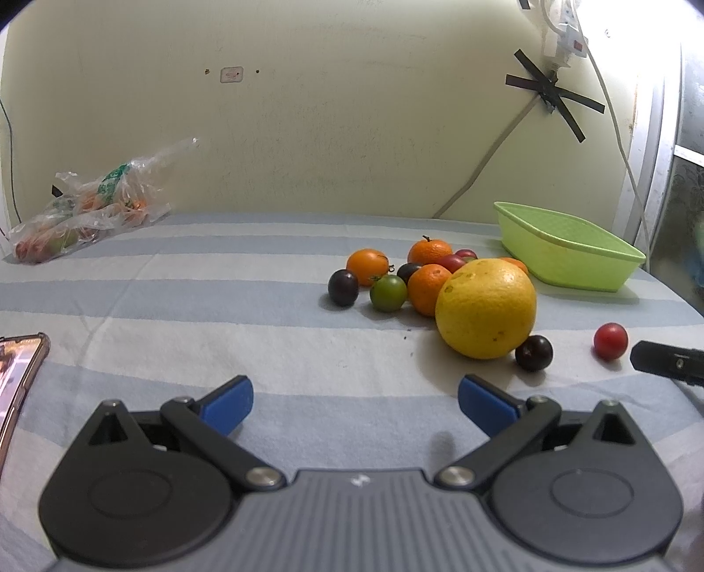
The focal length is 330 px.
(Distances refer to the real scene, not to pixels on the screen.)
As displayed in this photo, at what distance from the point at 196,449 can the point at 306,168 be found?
1.508 feet

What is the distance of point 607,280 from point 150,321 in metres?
0.452

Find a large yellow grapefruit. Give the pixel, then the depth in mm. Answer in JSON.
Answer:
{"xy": [486, 308], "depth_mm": 175}

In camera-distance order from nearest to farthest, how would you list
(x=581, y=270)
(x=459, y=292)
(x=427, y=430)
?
1. (x=427, y=430)
2. (x=459, y=292)
3. (x=581, y=270)

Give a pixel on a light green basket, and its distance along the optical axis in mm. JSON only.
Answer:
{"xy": [567, 253], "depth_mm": 277}

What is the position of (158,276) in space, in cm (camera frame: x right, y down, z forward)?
(-19.3, -2.5, 27.1)

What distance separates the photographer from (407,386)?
182 mm

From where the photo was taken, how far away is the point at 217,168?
0.438 metres

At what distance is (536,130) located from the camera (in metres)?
0.449

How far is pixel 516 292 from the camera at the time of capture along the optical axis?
17.5cm

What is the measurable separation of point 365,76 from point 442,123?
0.137 meters

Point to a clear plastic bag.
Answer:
(83, 211)

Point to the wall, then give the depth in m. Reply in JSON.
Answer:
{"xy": [367, 132], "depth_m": 0.440}

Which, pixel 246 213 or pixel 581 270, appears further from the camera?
pixel 246 213

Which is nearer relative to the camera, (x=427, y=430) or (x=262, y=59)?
(x=427, y=430)

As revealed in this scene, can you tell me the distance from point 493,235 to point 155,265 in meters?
0.449

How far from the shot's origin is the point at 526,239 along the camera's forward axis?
32.2 centimetres

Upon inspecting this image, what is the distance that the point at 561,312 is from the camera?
0.869 ft

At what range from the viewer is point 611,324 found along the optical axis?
8.05 inches

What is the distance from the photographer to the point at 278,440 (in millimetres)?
143

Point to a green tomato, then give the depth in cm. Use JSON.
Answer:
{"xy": [387, 293], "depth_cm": 23.8}

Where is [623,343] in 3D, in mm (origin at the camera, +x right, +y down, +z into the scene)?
(206, 32, 195)

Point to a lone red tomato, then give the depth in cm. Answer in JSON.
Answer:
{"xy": [610, 341], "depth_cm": 19.8}
